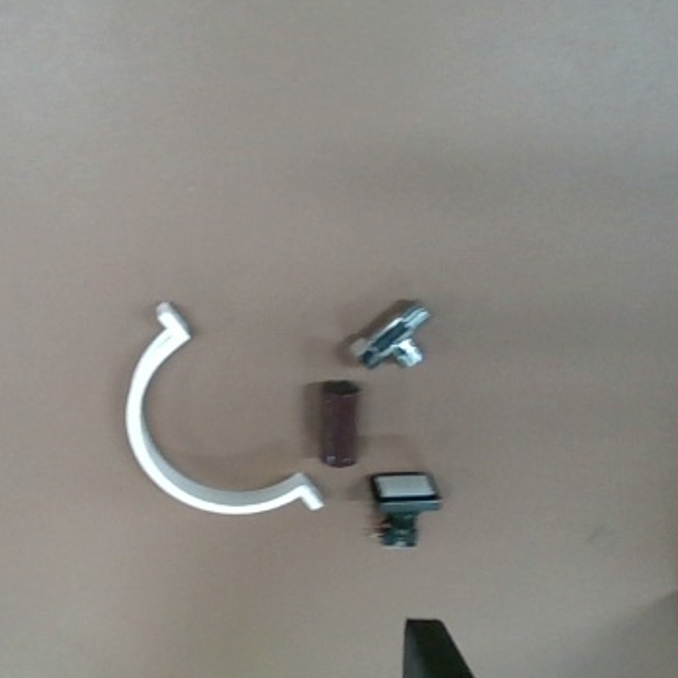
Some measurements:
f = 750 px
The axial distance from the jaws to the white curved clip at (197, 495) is 41.9 cm.
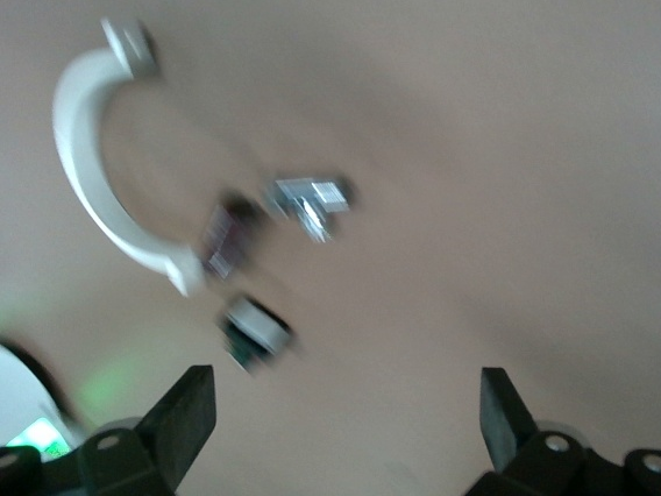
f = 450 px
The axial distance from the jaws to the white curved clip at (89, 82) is 17.8 cm.
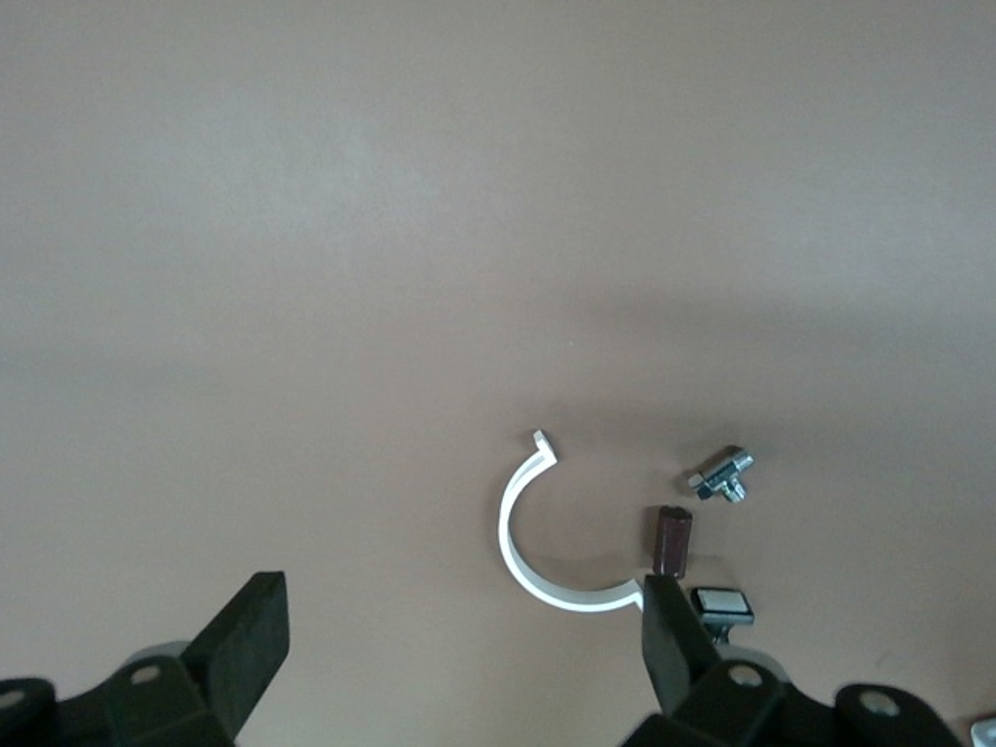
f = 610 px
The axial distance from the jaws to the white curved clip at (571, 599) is 38.7 cm.
